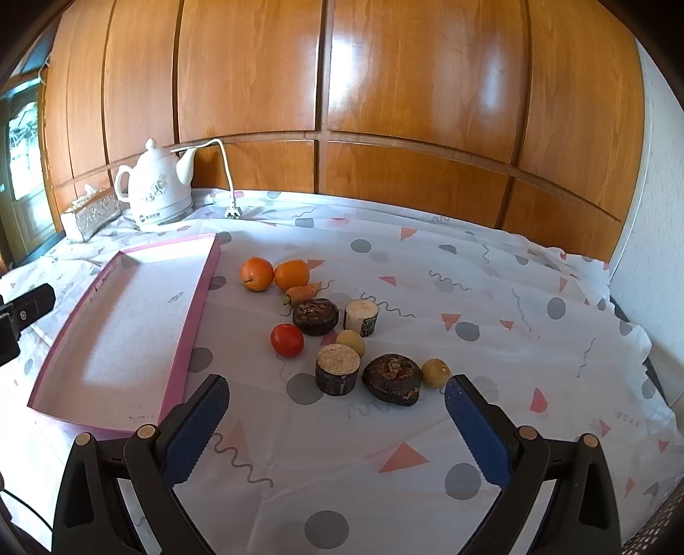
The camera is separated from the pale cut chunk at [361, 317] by 247 mm.
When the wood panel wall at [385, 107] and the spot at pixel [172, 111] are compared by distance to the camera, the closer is the wood panel wall at [385, 107].
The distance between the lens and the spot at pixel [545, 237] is 435 mm.
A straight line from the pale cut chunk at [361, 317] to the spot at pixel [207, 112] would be 575 mm long.
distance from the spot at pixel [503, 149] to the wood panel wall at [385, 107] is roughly 239 mm
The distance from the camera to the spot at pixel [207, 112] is 434 mm.
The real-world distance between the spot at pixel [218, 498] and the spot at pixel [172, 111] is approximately 756 mm.
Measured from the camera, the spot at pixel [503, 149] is 366 mm away.
